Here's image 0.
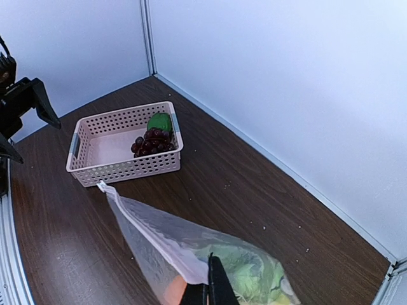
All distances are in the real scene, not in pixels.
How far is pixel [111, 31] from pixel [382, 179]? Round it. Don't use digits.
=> One hundred centimetres.
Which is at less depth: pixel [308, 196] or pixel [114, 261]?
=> Pixel [114, 261].
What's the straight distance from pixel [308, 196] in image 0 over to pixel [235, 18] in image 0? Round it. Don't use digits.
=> Forty-nine centimetres.
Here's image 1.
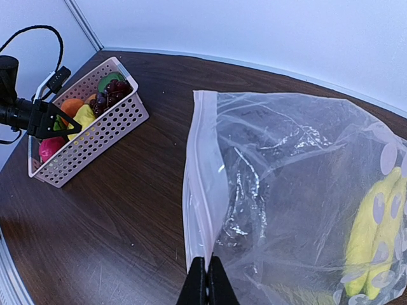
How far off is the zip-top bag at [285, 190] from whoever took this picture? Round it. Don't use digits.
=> Thirty centimetres.
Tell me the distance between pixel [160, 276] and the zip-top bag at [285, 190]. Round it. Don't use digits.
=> Twenty-two centimetres.
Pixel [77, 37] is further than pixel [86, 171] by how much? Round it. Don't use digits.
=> Twenty-seven centimetres.
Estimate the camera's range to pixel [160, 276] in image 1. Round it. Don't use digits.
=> Twenty-seven centimetres.
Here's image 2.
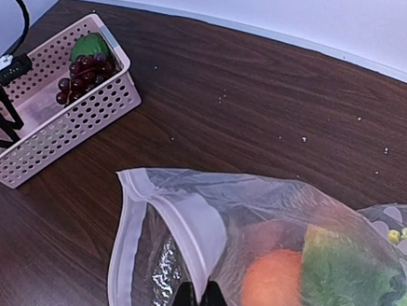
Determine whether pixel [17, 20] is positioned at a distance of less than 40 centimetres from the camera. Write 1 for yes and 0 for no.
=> 0
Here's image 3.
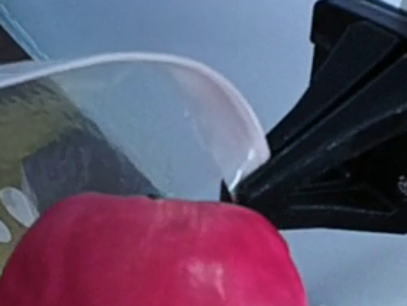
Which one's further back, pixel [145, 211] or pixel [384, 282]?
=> Pixel [384, 282].
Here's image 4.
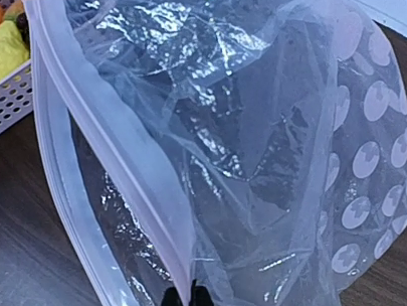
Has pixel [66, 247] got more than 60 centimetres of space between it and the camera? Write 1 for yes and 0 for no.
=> 0
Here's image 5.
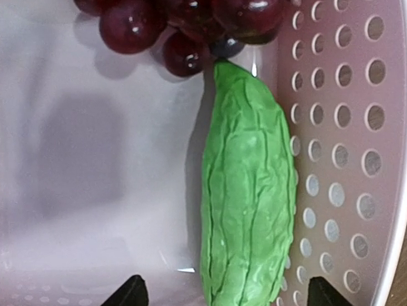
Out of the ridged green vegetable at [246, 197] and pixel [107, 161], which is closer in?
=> The ridged green vegetable at [246, 197].
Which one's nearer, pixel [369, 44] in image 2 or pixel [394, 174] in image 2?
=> Pixel [394, 174] in image 2.
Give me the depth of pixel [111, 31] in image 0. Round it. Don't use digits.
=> Seventy-one centimetres.
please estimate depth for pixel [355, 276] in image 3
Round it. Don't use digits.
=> Sixty-six centimetres.
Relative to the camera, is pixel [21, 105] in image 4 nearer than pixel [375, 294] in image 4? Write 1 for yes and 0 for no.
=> 0
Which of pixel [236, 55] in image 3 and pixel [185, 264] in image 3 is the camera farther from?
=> Pixel [236, 55] in image 3.
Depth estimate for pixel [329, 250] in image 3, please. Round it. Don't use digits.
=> Sixty-six centimetres.
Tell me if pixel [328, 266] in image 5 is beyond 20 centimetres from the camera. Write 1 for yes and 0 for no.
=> 0
